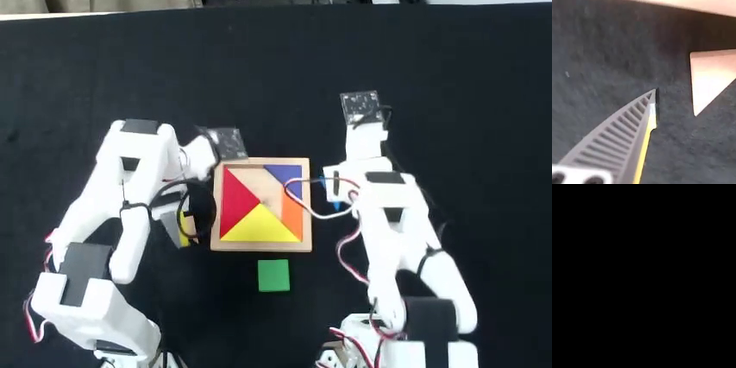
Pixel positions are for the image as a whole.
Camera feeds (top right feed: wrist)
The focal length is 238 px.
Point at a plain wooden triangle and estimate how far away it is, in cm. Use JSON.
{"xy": [716, 71], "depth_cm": 12.4}
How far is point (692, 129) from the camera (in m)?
0.144
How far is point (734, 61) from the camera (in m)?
0.121
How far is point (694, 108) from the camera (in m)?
0.136
